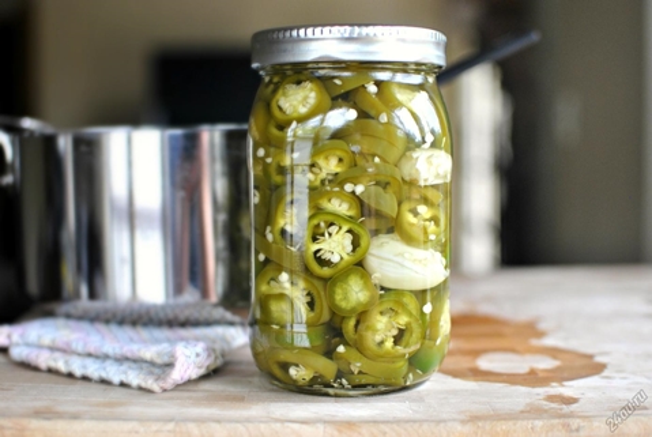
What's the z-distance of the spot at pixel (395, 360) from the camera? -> 22.1 inches.
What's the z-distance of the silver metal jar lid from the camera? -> 21.6 inches.
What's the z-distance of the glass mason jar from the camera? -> 21.7 inches.
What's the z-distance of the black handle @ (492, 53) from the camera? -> 27.2 inches.
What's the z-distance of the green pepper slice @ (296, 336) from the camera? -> 22.2 inches.
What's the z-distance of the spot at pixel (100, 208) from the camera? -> 27.2 inches.
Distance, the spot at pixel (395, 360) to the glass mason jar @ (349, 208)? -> 3.0 inches.
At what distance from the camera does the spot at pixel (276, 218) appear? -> 22.3 inches.
